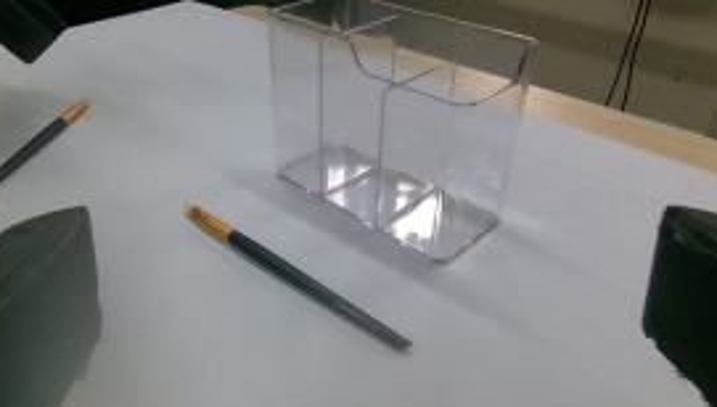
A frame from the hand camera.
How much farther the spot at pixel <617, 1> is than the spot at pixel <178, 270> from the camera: 1.093 m.
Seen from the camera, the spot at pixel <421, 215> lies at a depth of 0.280 m.
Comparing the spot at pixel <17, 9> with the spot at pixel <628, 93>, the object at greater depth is the spot at pixel <628, 93>.
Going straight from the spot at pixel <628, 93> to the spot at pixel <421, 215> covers 1.355 m.
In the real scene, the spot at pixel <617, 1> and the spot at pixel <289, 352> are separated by 1.401 m, point to point.
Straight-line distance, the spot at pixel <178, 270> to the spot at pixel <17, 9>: 0.183 m.
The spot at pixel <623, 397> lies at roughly 0.226 m from the camera.
